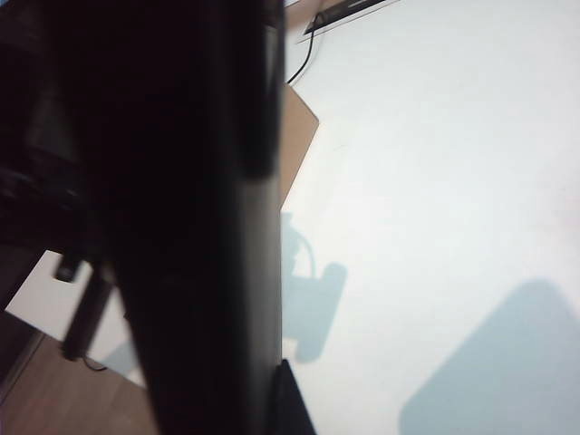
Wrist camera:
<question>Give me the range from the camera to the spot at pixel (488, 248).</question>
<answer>28.3 centimeters.</answer>
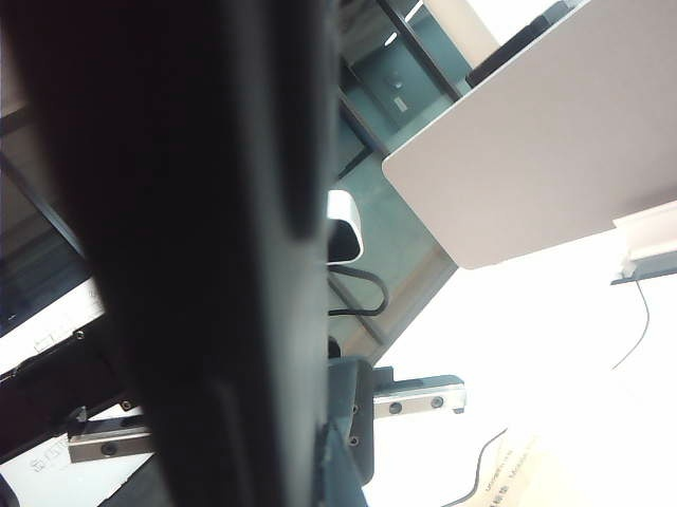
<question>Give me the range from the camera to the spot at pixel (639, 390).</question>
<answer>47.4 centimeters.</answer>
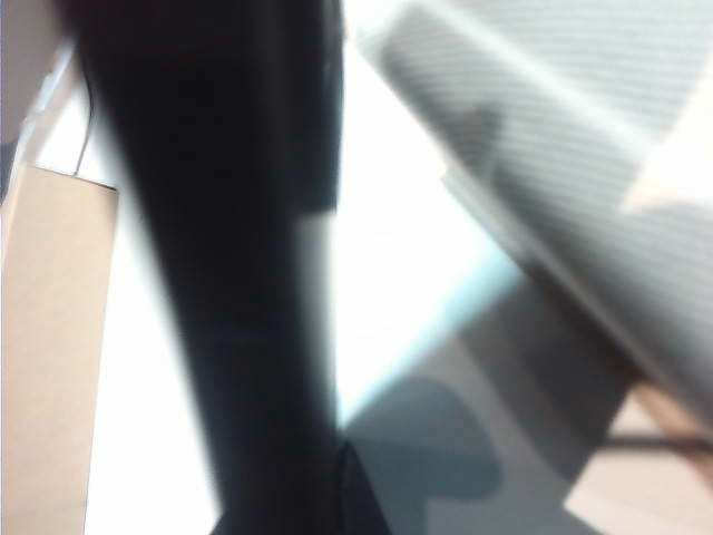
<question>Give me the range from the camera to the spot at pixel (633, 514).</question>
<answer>9.3 centimeters.</answer>
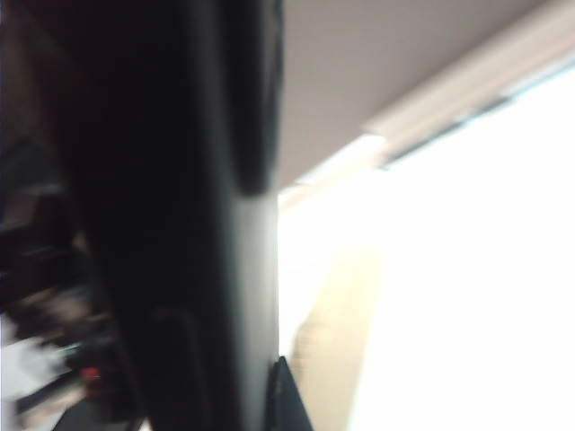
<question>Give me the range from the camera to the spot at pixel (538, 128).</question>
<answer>50.2 centimeters.</answer>
